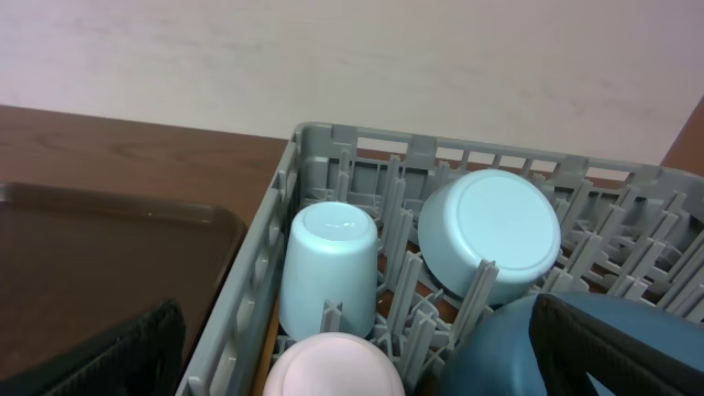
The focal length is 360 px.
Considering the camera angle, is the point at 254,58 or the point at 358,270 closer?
the point at 358,270

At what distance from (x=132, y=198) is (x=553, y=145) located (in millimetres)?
633

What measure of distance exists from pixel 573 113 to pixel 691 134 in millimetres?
194

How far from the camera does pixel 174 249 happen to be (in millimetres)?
345

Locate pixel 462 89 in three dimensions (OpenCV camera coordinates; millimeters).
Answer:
(181, -169, 566)

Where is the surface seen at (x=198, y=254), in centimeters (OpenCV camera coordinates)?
(-14.5, 5.6, 34.3)

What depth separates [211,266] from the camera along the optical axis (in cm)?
33.1

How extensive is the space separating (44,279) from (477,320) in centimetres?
35.1

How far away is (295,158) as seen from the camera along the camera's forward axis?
362mm

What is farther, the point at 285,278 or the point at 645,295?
the point at 645,295

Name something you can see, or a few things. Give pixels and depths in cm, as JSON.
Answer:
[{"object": "light blue cup", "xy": [327, 264], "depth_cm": 21.8}, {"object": "upturned bowl", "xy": [492, 232], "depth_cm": 27.8}, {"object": "pink cup", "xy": [336, 372], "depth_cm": 14.6}]

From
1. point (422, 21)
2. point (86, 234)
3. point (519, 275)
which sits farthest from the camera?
point (422, 21)

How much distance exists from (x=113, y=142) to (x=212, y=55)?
197mm

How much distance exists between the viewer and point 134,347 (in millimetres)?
73

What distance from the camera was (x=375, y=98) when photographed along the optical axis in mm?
576

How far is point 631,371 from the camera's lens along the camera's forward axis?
0.063m

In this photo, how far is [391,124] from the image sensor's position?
597mm

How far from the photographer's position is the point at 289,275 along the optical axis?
0.778 feet
